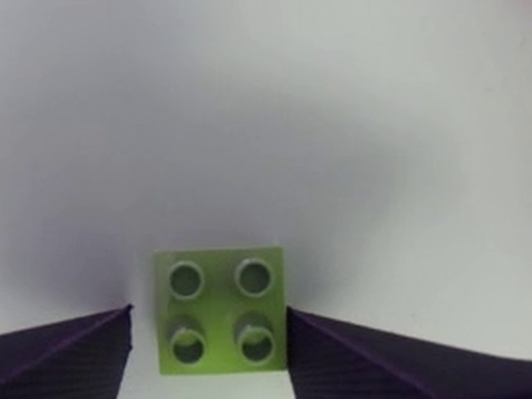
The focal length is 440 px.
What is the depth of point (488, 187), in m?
0.125
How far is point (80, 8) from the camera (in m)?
0.134
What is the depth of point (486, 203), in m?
0.124
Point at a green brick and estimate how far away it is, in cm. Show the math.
Location: (219, 285)
Opposite edges: (156, 313), (282, 309)
Span in pixels = sqrt((282 - 156)^2 + (313 - 309)^2) = 126 px
Actual span: about 3.0 cm
Distance = focal length * actual span / span in pixels = 440 * 3.0 / 126 = 10.5 cm
